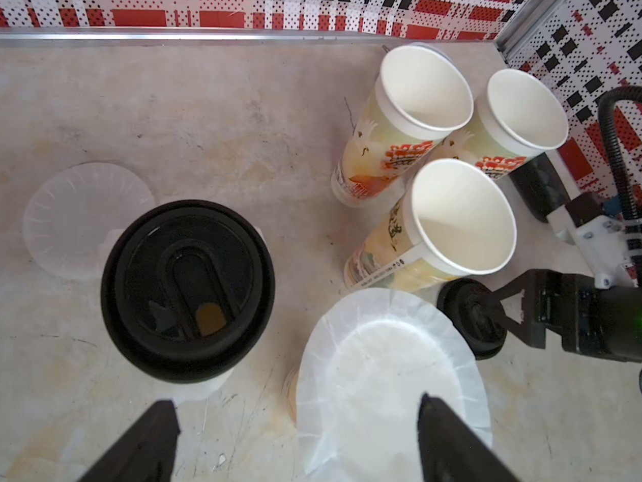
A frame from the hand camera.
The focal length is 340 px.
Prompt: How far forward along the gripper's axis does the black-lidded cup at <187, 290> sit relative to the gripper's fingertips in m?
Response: About 0.08 meters.

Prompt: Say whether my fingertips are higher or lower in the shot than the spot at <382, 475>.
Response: Higher.

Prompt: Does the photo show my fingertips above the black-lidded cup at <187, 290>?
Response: No.

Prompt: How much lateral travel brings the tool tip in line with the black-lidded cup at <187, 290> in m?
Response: Left by 0.05 meters.

